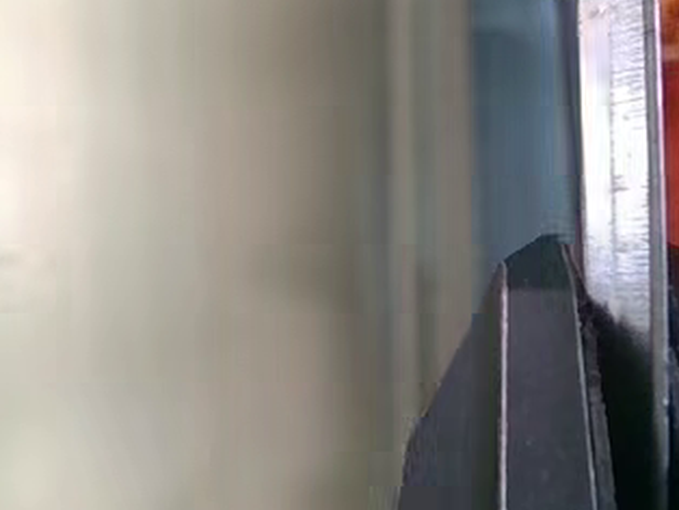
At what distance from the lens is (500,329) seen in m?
0.074

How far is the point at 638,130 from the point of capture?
0.072 m

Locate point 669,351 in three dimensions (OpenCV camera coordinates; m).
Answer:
(0.027, 0.008, 0.067)

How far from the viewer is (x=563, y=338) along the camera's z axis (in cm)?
6.9

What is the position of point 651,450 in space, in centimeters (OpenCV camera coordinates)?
(2.5, 1.6, 6.6)

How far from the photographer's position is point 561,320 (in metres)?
0.071

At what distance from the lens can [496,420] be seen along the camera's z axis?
65 mm

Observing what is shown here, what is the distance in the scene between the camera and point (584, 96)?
76mm

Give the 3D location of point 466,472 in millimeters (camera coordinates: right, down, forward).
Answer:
(9, 16, 63)

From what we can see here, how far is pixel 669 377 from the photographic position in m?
0.066

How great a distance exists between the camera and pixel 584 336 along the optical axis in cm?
7.0

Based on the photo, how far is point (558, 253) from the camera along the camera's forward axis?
8.3 cm
